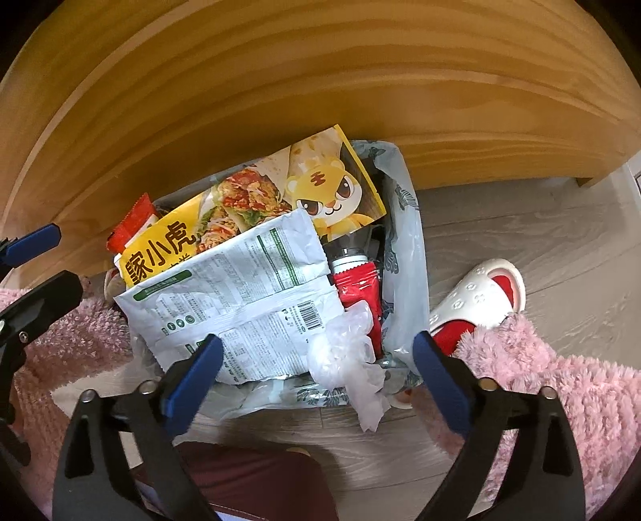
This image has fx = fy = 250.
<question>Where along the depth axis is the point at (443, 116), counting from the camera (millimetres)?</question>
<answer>Close to 166 millimetres.</answer>
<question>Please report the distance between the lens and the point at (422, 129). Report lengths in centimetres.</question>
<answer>That's 18.4 centimetres.</answer>
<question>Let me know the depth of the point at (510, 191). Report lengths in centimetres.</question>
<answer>It's roughly 38.5 centimetres from the lens.</answer>
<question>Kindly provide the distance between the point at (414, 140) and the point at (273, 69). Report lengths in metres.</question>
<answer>~0.145 metres</answer>
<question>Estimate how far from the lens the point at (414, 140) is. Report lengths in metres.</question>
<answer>It's 0.198 metres away.</answer>
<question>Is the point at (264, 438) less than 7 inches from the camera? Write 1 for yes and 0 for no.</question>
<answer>0</answer>
